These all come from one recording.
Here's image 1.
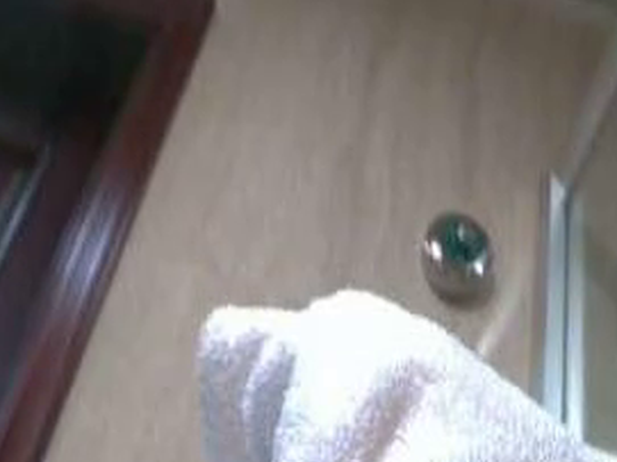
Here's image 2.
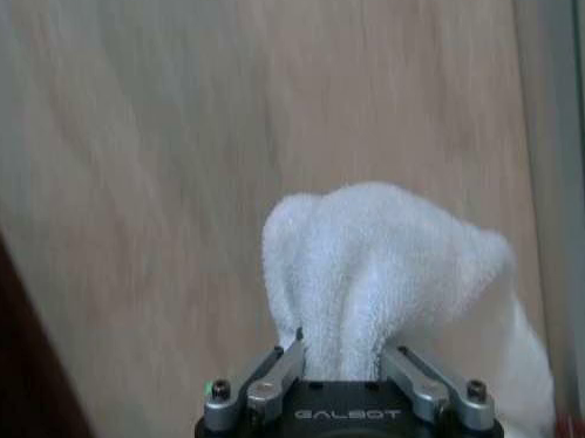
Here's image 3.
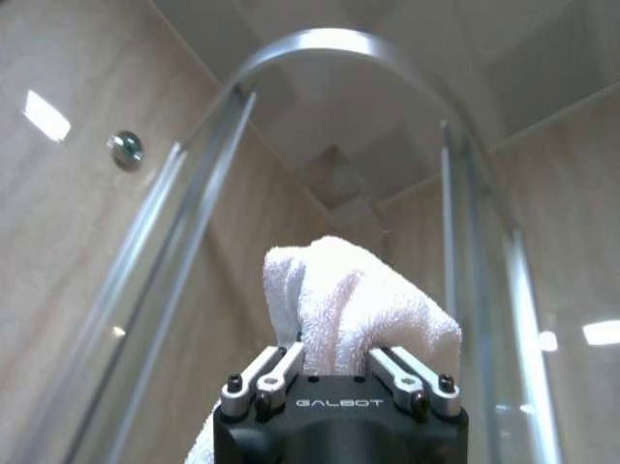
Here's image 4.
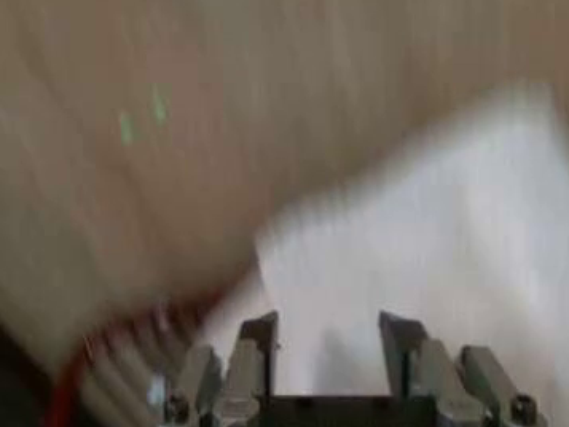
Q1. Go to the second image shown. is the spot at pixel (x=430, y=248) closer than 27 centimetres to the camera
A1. Yep.

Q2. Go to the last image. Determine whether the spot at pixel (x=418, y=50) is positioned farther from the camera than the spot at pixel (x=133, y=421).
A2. Nope.

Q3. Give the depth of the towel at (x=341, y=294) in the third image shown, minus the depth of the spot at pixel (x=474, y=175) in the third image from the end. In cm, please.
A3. -16.2 centimetres.

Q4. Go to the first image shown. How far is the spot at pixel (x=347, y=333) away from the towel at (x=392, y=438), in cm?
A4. Approximately 2.9 centimetres.

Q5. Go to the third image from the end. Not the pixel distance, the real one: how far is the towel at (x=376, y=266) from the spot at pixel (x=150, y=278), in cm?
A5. Approximately 24.1 centimetres.

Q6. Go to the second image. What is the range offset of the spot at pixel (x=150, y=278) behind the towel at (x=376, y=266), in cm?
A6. Approximately 17.1 centimetres.

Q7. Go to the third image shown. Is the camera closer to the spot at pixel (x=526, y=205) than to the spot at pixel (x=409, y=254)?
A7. Yep.

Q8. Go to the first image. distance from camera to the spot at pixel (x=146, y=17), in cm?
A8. Approximately 109.2 centimetres.

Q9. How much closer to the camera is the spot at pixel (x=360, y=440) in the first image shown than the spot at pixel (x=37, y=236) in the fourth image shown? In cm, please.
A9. 19.2 centimetres.

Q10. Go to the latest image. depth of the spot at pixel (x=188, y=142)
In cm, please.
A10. Approximately 34.5 centimetres.

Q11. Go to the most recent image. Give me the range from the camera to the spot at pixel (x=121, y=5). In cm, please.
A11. Approximately 29.0 centimetres.

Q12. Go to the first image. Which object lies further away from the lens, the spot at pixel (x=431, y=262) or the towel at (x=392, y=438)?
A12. The spot at pixel (x=431, y=262).

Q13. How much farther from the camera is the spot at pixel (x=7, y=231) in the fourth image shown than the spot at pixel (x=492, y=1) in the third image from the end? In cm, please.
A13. 5.7 centimetres.

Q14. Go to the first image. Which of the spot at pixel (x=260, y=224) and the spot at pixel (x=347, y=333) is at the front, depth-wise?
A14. The spot at pixel (x=347, y=333).

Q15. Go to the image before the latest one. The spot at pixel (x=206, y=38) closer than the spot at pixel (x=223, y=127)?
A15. Nope.

